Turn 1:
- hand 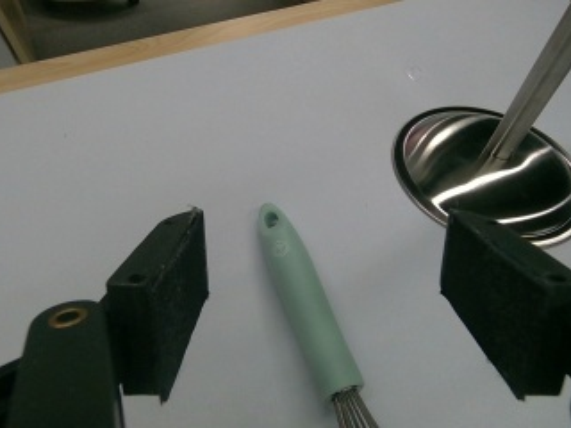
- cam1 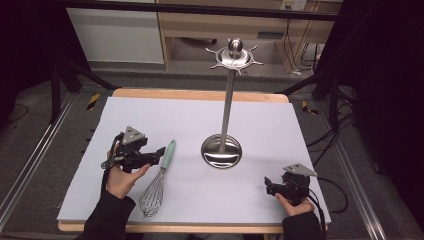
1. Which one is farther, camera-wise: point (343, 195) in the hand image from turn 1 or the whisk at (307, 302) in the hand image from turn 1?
point (343, 195) in the hand image from turn 1
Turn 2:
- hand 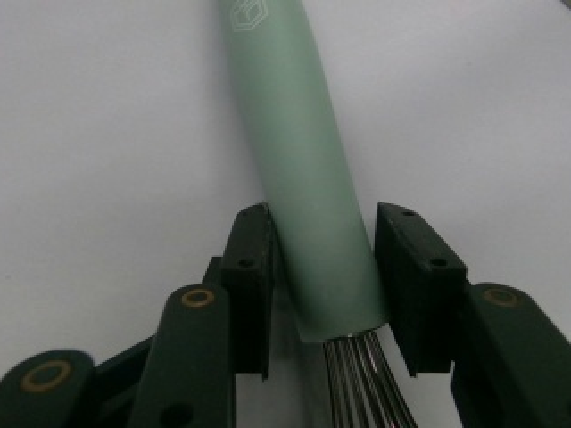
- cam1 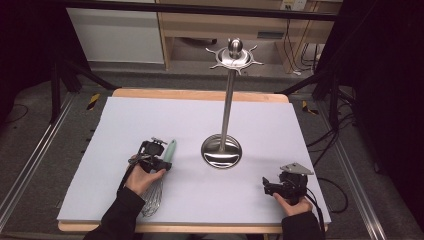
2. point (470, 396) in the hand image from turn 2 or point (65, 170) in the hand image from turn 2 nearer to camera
point (470, 396) in the hand image from turn 2
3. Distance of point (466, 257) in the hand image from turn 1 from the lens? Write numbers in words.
ninety-two millimetres
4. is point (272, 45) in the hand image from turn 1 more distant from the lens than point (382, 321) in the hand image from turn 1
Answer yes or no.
yes
